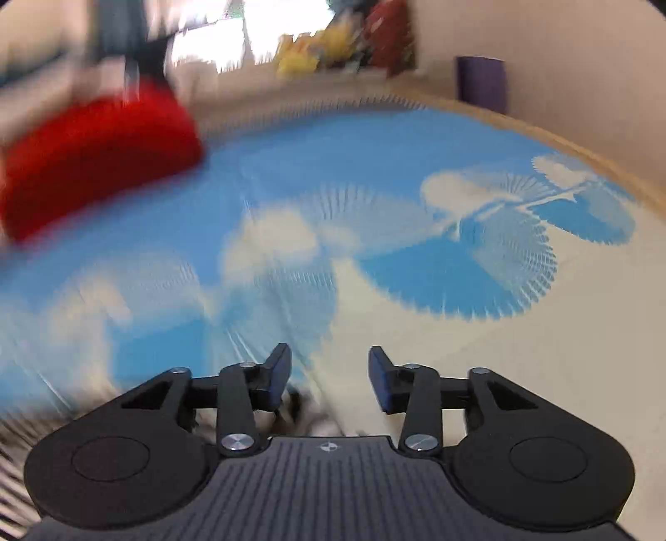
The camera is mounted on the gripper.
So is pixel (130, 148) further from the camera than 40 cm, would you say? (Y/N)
Y
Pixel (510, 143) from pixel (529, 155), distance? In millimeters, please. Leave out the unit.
78
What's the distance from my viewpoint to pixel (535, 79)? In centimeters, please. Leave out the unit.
82.8
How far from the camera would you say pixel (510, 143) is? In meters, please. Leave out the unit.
0.622
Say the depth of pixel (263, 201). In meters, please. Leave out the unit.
0.447
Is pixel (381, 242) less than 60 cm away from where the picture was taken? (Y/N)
Y
